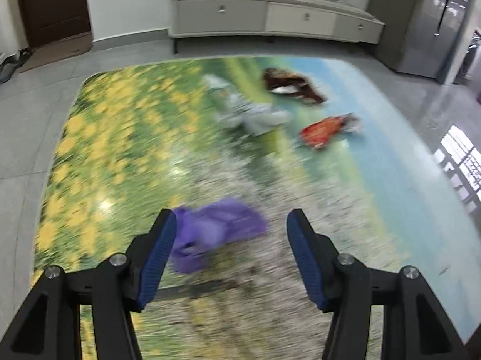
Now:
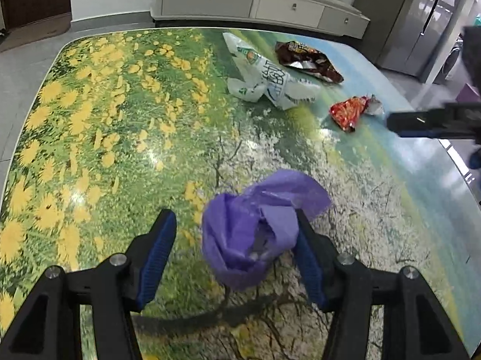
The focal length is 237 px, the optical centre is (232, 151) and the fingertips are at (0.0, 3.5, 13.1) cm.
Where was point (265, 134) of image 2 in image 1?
[242, 156]
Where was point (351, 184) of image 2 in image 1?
[312, 198]
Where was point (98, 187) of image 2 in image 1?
[111, 198]
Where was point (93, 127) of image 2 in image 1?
[108, 154]
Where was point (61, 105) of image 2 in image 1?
[85, 135]
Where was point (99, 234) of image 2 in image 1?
[109, 231]
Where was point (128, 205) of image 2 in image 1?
[131, 211]
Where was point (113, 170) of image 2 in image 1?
[122, 186]
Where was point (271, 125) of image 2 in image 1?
[248, 148]
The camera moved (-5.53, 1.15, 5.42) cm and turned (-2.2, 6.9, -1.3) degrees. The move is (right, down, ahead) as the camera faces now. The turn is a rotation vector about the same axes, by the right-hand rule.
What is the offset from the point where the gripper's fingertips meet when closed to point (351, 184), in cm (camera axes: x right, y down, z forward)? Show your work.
Match in image 1: (312, 198)
Lens distortion: too large to triangulate
Depth by eye ≈ 19.8 cm
Right of the camera ≈ 11.0 cm
Down from the camera ≈ 3.1 cm
Offset = (right, down, depth) - fingertips = (11.0, 3.1, 19.8) - (0.0, 3.5, 13.1) = (11.0, -0.4, 6.7) cm
Would closing now pinch that exact spot? no
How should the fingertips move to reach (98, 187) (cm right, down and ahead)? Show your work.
Match in image 1: (111, 198)
Lens distortion: too large to triangulate
Depth by eye ≈ 15.4 cm
Right of the camera ≈ -9.9 cm
Down from the camera ≈ 2.7 cm
Offset = (right, down, depth) - fingertips = (-9.9, 2.7, 15.4) - (0.0, 3.5, 13.1) = (-9.9, -0.8, 2.3) cm
Would closing now pinch that exact spot? no
